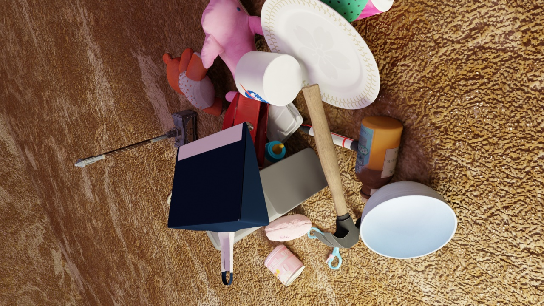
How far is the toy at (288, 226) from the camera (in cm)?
87.5
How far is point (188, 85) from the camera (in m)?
0.876
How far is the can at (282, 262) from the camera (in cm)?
93.5
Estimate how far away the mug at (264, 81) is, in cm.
73.5
